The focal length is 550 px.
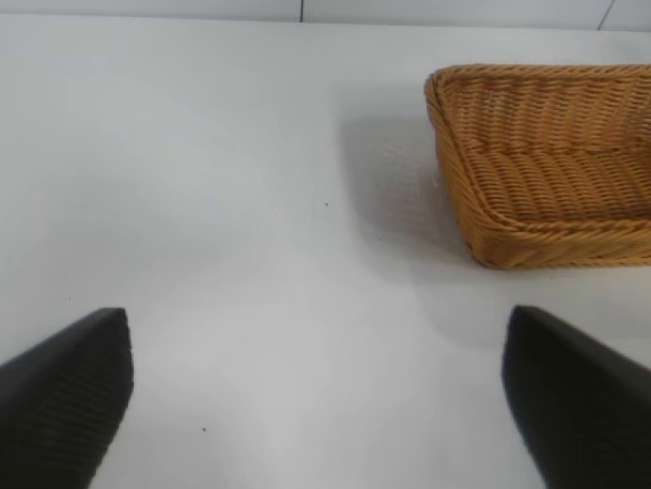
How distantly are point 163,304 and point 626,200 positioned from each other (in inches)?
16.25

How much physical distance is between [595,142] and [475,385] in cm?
29.0

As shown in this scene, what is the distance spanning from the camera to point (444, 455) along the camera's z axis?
0.371 m

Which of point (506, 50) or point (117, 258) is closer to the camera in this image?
point (117, 258)

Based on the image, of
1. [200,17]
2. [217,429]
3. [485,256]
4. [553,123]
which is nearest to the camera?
[217,429]

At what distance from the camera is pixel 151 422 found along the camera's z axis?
0.369 metres

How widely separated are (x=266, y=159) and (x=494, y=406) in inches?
11.39

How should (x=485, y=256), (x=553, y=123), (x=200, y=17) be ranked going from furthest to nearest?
(x=200, y=17) → (x=553, y=123) → (x=485, y=256)

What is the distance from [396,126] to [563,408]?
0.485 metres

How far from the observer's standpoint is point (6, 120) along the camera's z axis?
0.524m

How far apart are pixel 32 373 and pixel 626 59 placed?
2.445 feet

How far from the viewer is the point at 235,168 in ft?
1.673

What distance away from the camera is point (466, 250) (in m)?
0.472

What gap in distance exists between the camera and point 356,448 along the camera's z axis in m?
0.368

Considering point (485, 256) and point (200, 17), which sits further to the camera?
point (200, 17)

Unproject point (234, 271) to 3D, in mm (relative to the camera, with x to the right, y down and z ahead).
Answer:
(-73, 21, 443)

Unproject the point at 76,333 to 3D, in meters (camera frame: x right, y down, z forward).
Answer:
(-0.046, 0.016, 0.104)

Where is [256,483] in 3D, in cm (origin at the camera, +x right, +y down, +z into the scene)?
(-4.4, 14.9, 35.2)

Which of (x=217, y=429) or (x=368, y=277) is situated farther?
(x=368, y=277)

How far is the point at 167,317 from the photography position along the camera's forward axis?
1.360 ft

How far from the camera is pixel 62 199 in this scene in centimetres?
47.3

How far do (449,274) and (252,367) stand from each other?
177mm

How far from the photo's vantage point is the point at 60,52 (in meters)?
0.591
